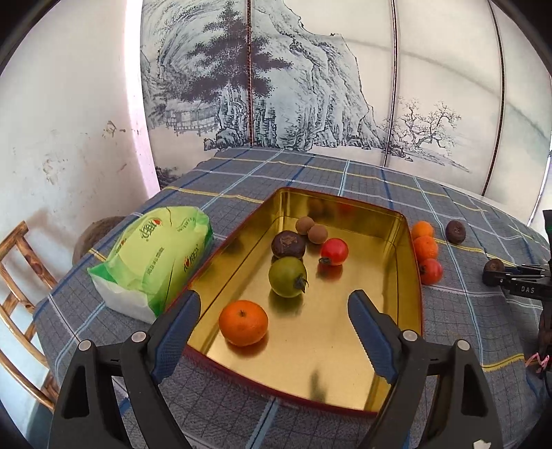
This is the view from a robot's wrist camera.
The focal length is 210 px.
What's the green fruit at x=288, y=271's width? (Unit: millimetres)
34mm.

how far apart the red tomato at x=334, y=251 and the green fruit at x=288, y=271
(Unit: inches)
2.5in.

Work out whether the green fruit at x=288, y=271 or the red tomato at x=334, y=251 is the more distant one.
The red tomato.

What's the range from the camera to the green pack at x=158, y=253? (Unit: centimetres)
16.7cm.

